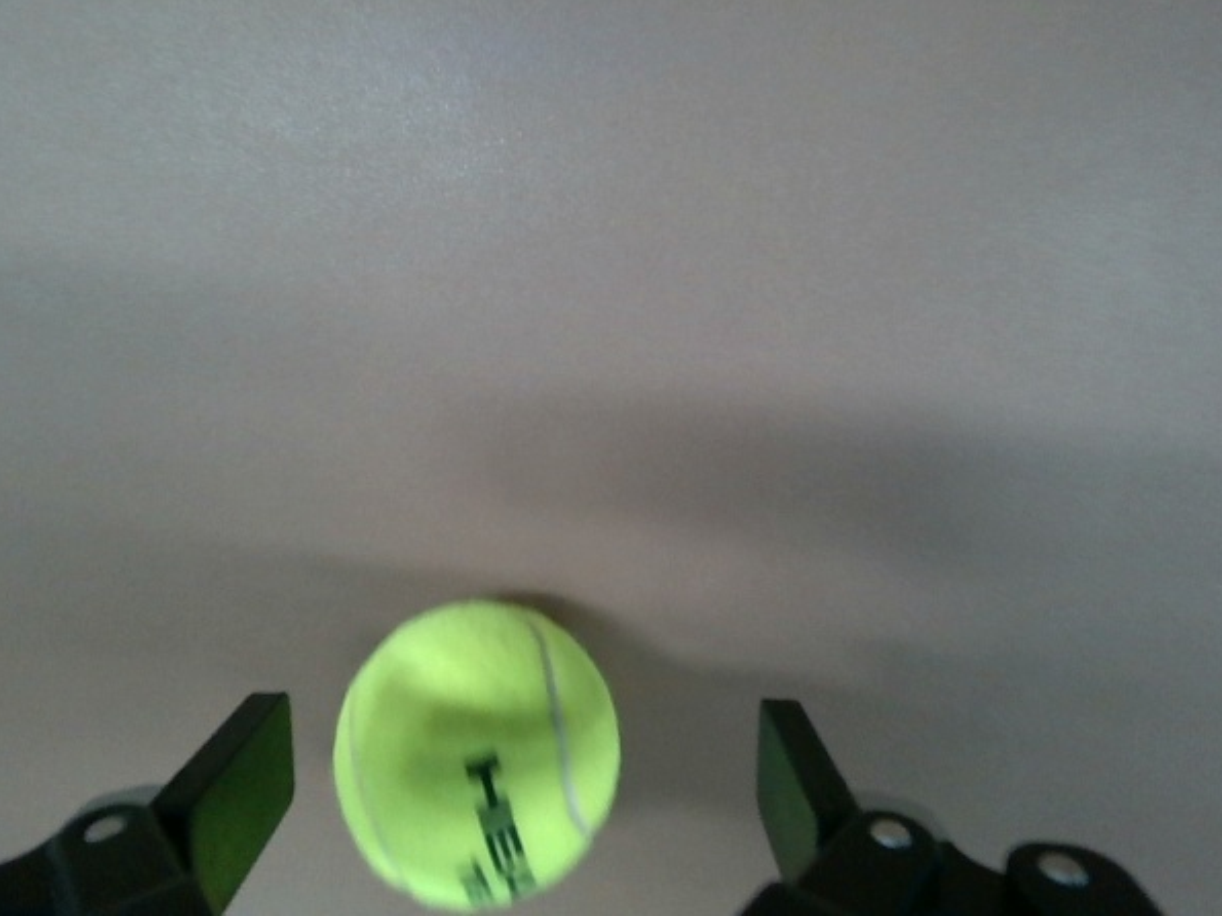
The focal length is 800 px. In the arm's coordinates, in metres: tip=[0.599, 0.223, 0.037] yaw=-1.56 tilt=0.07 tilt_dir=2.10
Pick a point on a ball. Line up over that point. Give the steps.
Ball: pixel (475, 750)
Where the gripper would land: (531, 715)
Error right in the picture ≈ -0.011 m
Error up in the picture ≈ -0.004 m
Picture right, in the arm's axes = (cos(yaw), sin(yaw)) = (cos(-1.56), sin(-1.56)) = (0.011, -1.000)
Picture up, in the arm's axes = (-sin(yaw), cos(yaw)) = (1.000, 0.011)
Move = error right * picture right + error up * picture up = -0.011 * (0.011, -1.000) + (-0.004) * (1.000, 0.011) = (-0.004, 0.011) m
New position = tip + move = (0.599, 0.223) + (-0.004, 0.011) = (0.595, 0.234) m
Length of the move = sqrt((-0.004)^2 + 0.011^2) = 0.012 m
Lined up already (within 0.02 m)? 0.012 < 0.02, so yes
